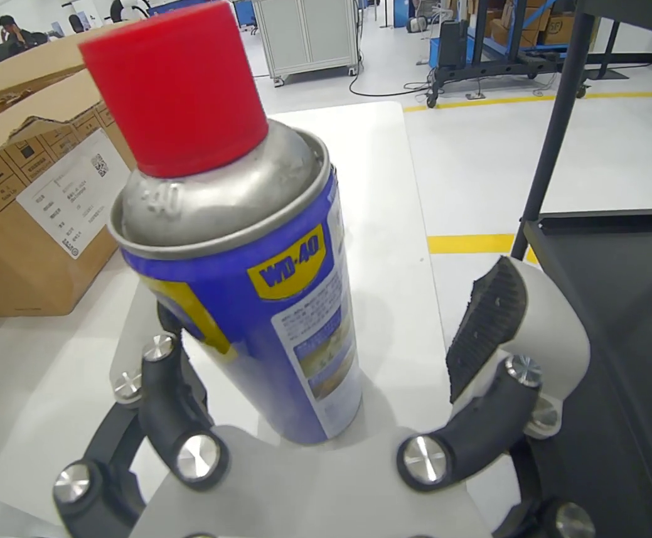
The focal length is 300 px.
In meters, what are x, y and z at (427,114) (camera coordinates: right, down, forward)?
(0.660, -1.015, 1.911)

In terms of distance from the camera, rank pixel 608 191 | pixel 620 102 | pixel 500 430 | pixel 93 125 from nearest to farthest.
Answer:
pixel 500 430
pixel 93 125
pixel 608 191
pixel 620 102

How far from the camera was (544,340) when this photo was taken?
0.072m

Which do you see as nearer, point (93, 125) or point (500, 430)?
point (500, 430)

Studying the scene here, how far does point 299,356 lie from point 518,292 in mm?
68

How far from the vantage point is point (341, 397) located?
0.140 m

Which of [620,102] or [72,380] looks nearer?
[72,380]

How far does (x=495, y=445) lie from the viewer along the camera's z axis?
62 mm

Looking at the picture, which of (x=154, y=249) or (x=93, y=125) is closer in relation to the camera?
(x=154, y=249)

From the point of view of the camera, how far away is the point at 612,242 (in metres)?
0.484

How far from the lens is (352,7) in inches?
95.72

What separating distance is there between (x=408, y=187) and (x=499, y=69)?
2382 mm

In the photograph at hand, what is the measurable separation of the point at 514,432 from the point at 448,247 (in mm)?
1071

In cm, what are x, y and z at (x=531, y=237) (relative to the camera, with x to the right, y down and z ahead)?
(36.2, -5.4, 51.8)

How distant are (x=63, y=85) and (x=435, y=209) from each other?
1.197 m

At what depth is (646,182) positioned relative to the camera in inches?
44.95

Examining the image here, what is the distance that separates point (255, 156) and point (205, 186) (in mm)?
13

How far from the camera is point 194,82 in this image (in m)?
0.059

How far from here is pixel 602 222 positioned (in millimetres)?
508

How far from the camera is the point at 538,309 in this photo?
7.5 cm

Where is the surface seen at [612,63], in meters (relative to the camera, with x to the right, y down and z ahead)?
(2.341, -1.664, 2.155)

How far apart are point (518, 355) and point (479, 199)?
1.334 meters

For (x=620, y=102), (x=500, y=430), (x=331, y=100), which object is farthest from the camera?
(x=331, y=100)
